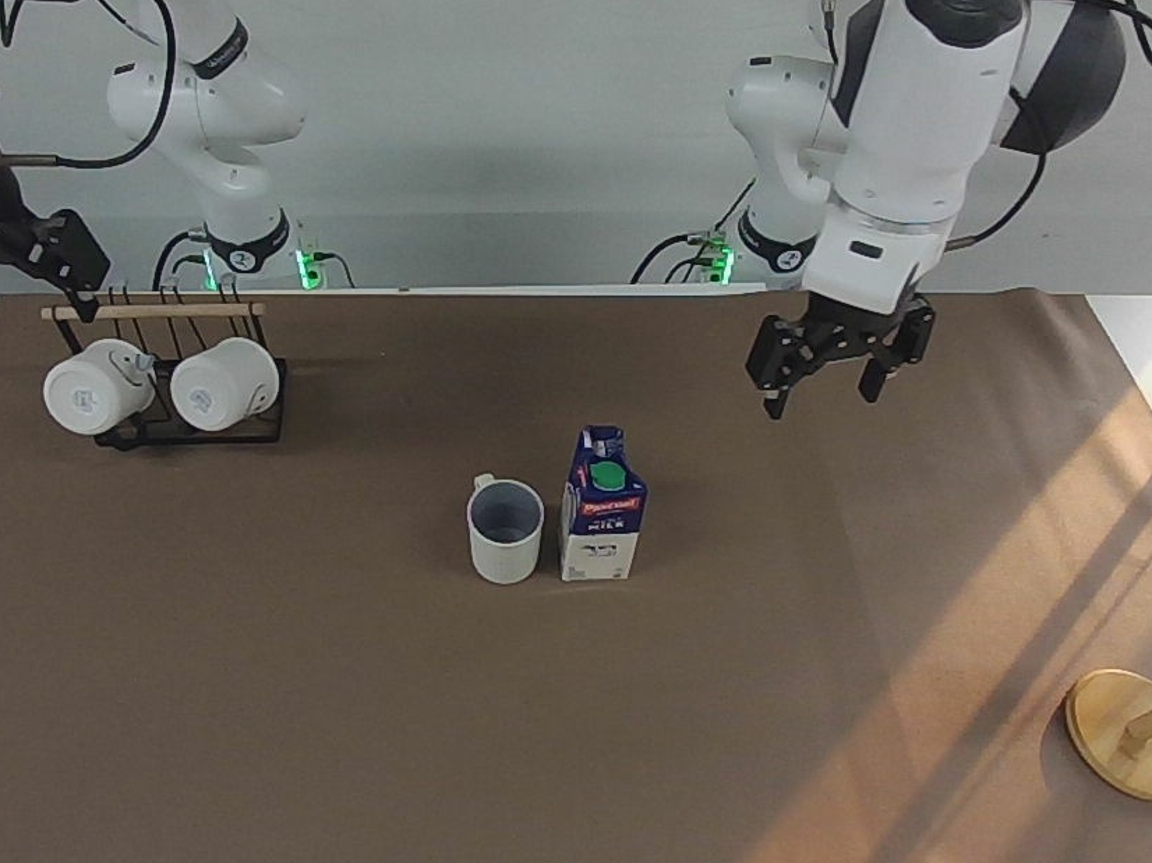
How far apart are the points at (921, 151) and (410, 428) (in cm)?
70.6
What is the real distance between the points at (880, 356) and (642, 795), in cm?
47.2
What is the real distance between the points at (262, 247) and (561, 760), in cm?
85.6
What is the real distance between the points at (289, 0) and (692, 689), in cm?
133.8
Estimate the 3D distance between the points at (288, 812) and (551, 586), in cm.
35.7
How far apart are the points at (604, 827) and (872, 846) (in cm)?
25.5
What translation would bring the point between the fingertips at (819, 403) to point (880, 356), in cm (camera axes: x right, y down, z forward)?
3.1, -3.6, -5.5
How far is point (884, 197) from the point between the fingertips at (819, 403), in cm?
23.0
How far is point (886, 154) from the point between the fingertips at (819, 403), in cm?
26.0
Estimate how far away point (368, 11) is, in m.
1.521
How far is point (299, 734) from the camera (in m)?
0.871
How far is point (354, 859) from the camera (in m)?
0.804
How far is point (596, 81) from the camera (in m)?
1.646
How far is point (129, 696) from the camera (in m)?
0.888
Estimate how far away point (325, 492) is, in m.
1.041
